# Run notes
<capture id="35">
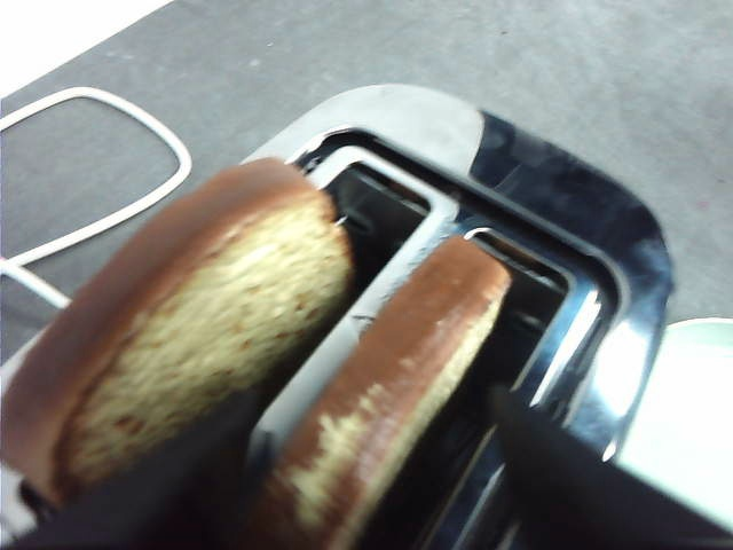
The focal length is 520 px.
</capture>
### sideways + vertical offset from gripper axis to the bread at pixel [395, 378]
right by 0.003 m, then up by 0.015 m

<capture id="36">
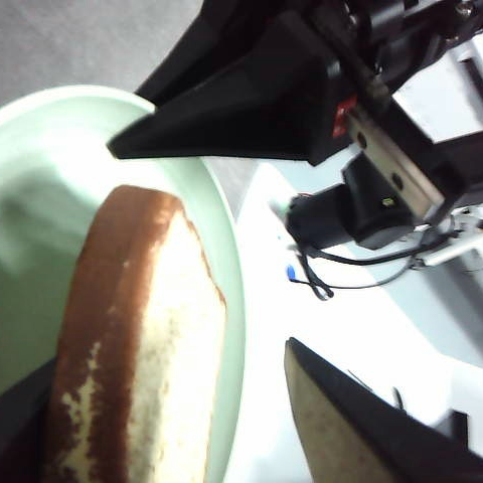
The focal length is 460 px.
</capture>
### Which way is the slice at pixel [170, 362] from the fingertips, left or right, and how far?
left by 0.005 m

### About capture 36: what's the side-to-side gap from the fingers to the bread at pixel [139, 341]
left by 0.010 m

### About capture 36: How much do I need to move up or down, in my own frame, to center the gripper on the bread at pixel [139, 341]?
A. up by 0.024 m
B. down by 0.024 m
A.

